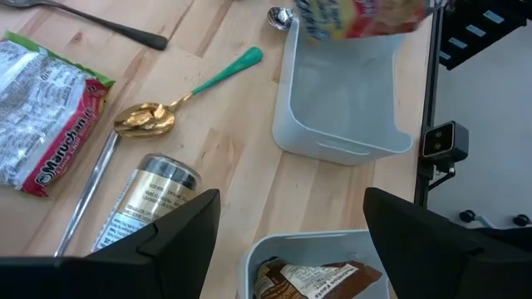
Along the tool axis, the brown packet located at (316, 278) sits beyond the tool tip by two inches.
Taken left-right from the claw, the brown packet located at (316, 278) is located one inch right.
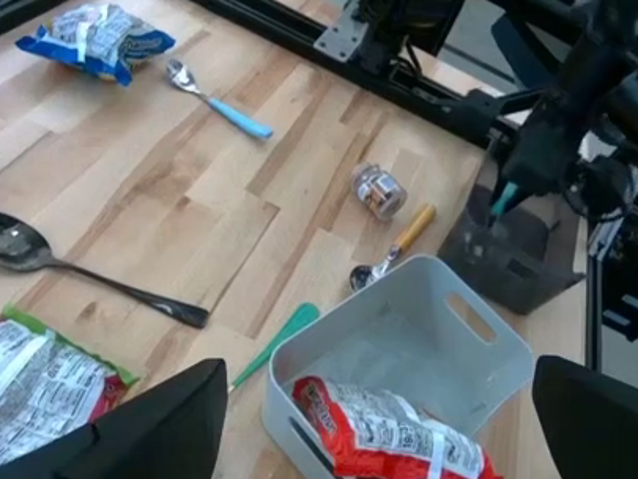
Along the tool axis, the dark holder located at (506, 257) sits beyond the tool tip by fifteen inches.
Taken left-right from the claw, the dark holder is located six inches right.
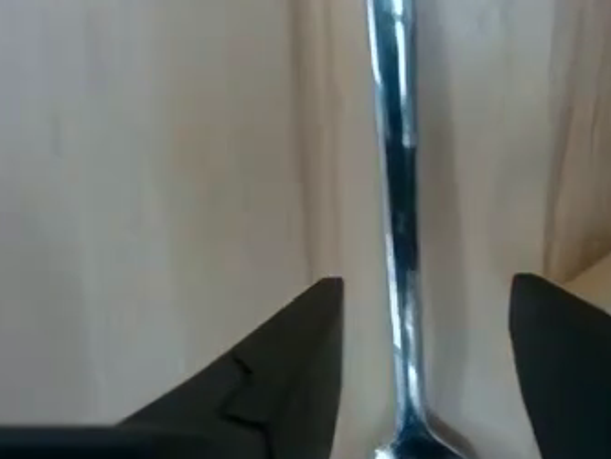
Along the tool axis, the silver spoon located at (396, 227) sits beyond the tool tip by one inch.
